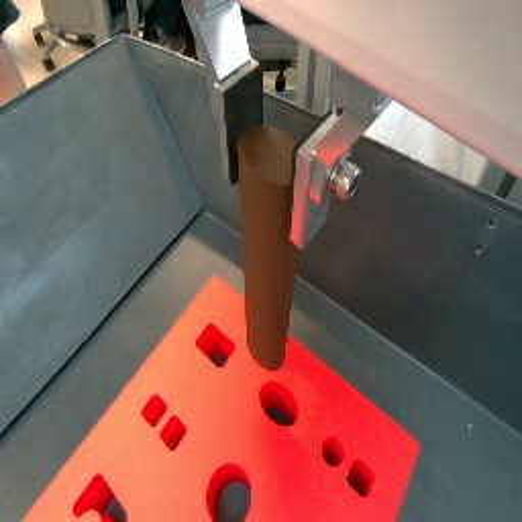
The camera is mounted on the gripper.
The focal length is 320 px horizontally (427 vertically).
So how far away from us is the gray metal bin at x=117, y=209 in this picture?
40.6 cm
